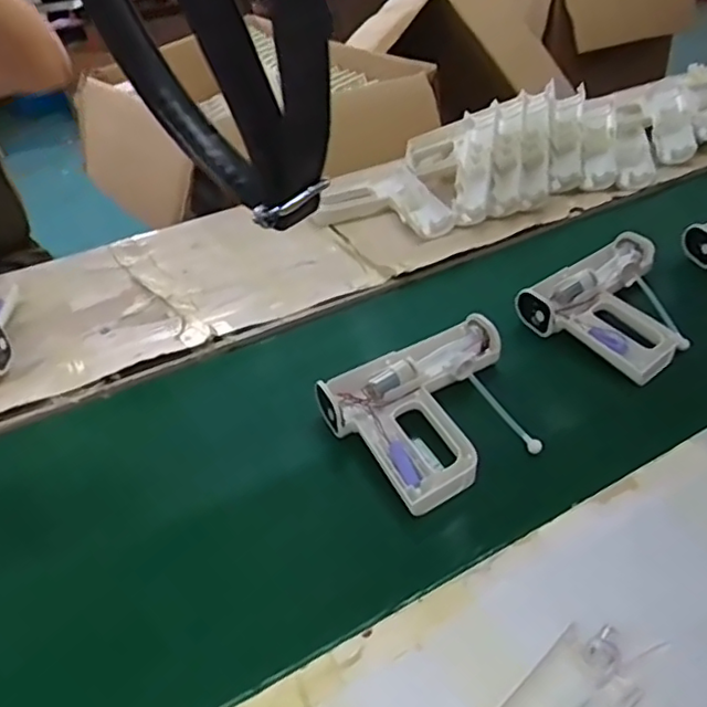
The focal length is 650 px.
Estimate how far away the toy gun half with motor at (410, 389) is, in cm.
67.9
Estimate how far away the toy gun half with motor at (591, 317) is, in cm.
79.5
